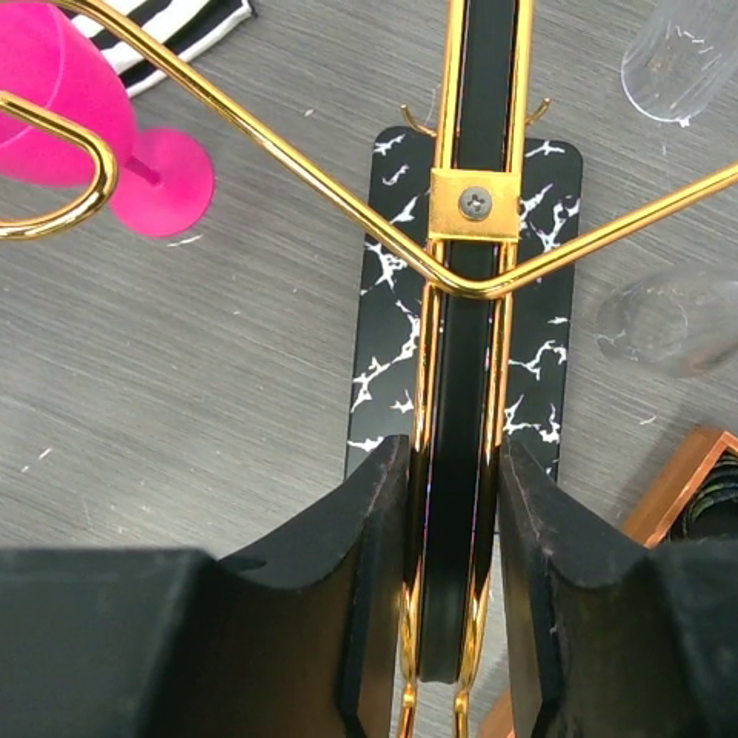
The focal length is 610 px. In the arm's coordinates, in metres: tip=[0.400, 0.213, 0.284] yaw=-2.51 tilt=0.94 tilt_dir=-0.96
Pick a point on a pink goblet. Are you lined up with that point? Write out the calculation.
Pink goblet: pixel (33, 54)
Spot straight below the gripper: (451, 448)
Error right in the picture ≈ -0.189 m
Error up in the picture ≈ 0.173 m
Picture right, in the arm's axes = (cos(yaw), sin(yaw)) = (cos(-2.51), sin(-2.51)) = (-0.807, -0.590)
Picture up, in the arm's axes = (-sin(yaw), cos(yaw)) = (0.590, -0.807)
Move = error right × picture right + error up × picture up = -0.189 × (-0.807, -0.590) + 0.173 × (0.590, -0.807) = (0.255, -0.028) m
Target = tip + move = (0.400, 0.213) + (0.255, -0.028) = (0.655, 0.185) m
Distance to move = √(0.255² + (-0.028)²) = 0.257 m
Lined up (within 0.02 m)? 0.257 ≥ 0.02, so no
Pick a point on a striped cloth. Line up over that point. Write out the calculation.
Striped cloth: pixel (189, 26)
Spot straight below the gripper: (451, 448)
Error right in the picture ≈ -0.171 m
Error up in the picture ≈ 0.268 m
Picture right, in the arm's axes = (cos(yaw), sin(yaw)) = (cos(-2.51), sin(-2.51)) = (-0.807, -0.590)
Picture up, in the arm's axes = (-sin(yaw), cos(yaw)) = (0.590, -0.807)
Move = error right × picture right + error up × picture up = -0.171 × (-0.807, -0.590) + 0.268 × (0.590, -0.807) = (0.296, -0.115) m
Target = tip + move = (0.400, 0.213) + (0.296, -0.115) = (0.696, 0.098) m
Distance to move = √(0.296² + (-0.115)²) = 0.318 m
Lined up to begin with (within 0.02 m)? 0.318 ≥ 0.02, so no
